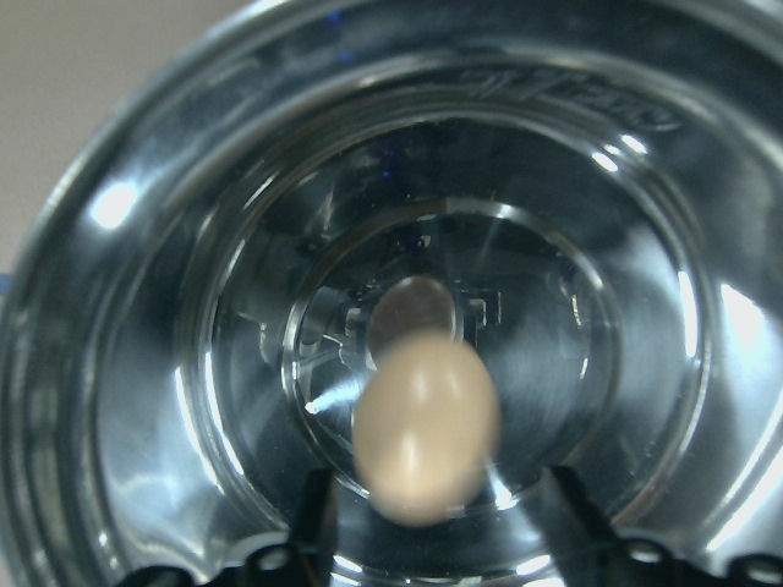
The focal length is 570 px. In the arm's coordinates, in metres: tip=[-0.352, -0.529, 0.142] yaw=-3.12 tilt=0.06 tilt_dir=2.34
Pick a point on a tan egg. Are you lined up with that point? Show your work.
Tan egg: pixel (428, 412)
Where the gripper would land: (434, 480)
Gap right in the picture: about -0.002 m
Gap up in the picture: about 0.018 m
Picture right, in the arm's axes = (cos(yaw), sin(yaw)) = (cos(-3.12), sin(-3.12)) = (-1.000, -0.022)
Picture up, in the arm's axes = (-sin(yaw), cos(yaw)) = (0.022, -1.000)
Move = gap right * picture right + gap up * picture up = -0.002 * (-1.000, -0.022) + 0.018 * (0.022, -1.000) = (0.002, -0.018) m
Target = tip + move = (-0.352, -0.529) + (0.002, -0.018) = (-0.350, -0.547) m
Length of the move = sqrt(0.002^2 + (-0.018)^2) = 0.018 m
Lined up (within 0.02 m)? 0.018 < 0.02, so yes
